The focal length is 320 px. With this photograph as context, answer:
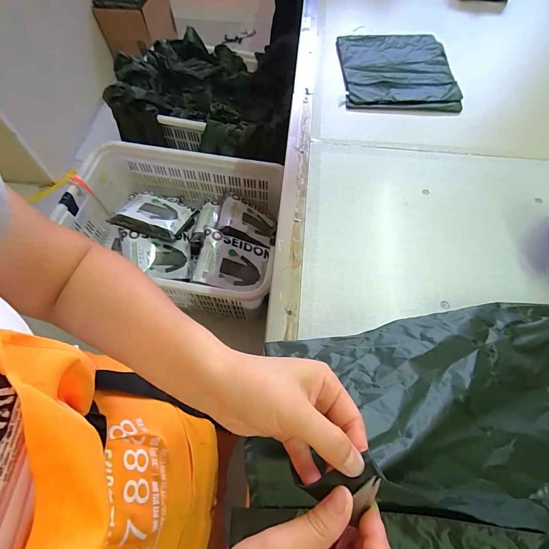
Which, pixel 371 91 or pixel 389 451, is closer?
pixel 389 451

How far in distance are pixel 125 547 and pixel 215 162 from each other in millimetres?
1175

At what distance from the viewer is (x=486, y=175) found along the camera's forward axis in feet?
2.156

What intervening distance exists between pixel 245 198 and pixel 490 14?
100.3 cm

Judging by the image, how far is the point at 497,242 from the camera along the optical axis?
582mm

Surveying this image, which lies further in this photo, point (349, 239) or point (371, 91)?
point (371, 91)

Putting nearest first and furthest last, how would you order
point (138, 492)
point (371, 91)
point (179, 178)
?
point (138, 492) < point (371, 91) < point (179, 178)

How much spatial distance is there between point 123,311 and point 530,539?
49.7cm

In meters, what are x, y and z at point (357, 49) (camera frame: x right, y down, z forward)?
(0.225, -0.609, 0.861)

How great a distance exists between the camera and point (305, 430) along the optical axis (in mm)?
194

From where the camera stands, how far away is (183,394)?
0.237m

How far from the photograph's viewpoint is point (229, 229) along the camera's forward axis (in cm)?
120.4

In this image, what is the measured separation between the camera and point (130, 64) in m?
1.303

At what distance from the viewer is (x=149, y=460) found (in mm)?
313

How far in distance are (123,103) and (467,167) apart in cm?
126.2

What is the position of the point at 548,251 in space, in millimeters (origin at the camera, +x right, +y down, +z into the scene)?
(492, -41, 569)

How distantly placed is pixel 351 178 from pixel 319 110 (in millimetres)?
214

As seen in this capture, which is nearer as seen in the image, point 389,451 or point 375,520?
point 375,520

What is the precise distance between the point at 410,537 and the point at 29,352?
0.438 m

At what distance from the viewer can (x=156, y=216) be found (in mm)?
1232

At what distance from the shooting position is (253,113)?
1535 millimetres

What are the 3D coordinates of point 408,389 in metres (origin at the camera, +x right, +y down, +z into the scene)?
(0.128, 0.109, 0.302)

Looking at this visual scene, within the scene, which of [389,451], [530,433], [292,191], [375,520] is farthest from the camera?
[292,191]
